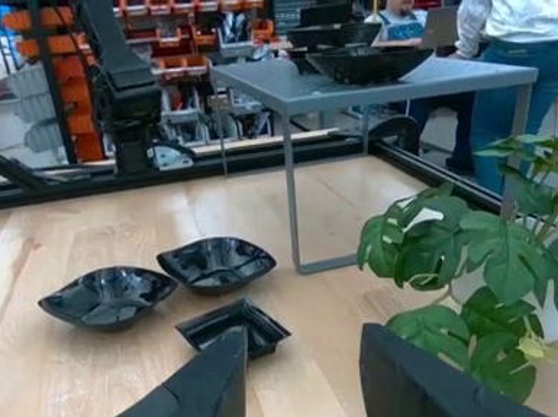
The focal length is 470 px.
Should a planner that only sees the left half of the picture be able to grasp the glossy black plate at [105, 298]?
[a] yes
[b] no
[a]
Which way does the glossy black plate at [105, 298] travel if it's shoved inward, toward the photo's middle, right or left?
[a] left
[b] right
[b]
